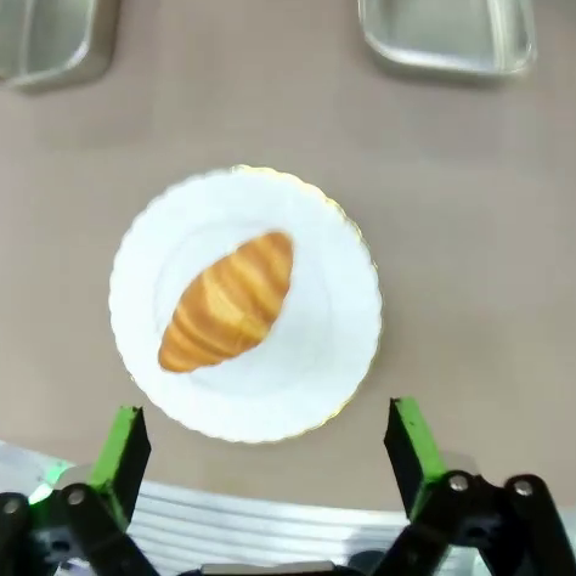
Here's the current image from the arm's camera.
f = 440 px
Exceeds 10 cm in width: the croissant?
a: Yes
b: No
b
I need the length of the croissant.
a: 13 cm
b: 35 cm
c: 25 cm
d: 18 cm
a
Pick the farther one: the container at column 48, row 40 or the croissant.
a: the container
b: the croissant
a
